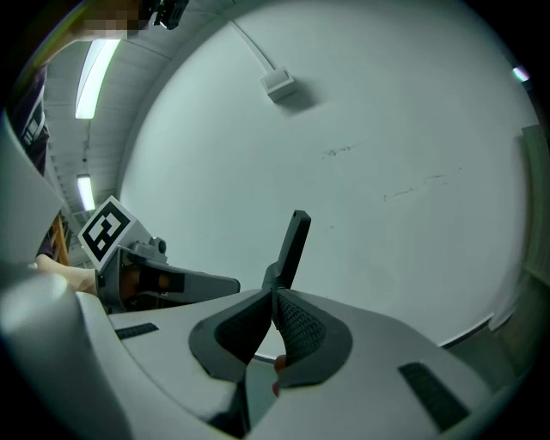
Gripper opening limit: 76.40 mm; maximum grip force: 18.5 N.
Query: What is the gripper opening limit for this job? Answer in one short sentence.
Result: The gripper opening limit is 76.40 mm.
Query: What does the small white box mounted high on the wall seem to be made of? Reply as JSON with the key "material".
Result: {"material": "plastic"}
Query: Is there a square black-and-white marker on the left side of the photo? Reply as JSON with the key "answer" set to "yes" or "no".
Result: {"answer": "yes"}
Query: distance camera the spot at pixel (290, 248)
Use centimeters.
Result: 19.6
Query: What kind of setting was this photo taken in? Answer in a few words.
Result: Indoors, facing a plain white wall
